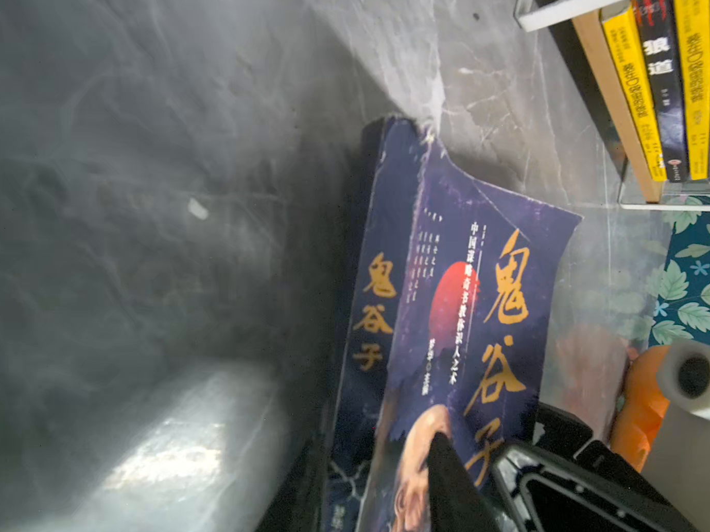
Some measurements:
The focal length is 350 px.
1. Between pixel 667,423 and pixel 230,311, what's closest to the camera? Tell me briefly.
I'd say pixel 230,311.
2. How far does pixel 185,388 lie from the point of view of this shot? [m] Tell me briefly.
It's 0.106 m away.
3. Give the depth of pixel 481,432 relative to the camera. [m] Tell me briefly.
Maybe 0.165 m.
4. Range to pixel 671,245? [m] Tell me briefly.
I'd estimate 0.679 m.
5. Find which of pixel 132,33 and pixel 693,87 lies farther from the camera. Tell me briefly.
Probably pixel 693,87.
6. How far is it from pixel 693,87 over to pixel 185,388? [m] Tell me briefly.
About 0.303 m, straight-line.
